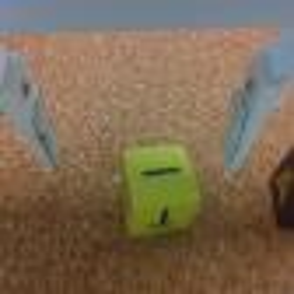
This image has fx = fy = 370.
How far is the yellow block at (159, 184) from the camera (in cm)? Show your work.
Real span ≈ 4.2 cm
Opposite edges: (154, 149), (167, 228)
Apparent span = sqrt((167 - 154)^2 + (228 - 149)^2) = 80 px
Distance = focal length * real span / apparent span = 370 * 4.2 / 80 = 19.4 cm
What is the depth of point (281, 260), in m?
0.204
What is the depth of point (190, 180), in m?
0.186
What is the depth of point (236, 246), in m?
0.205
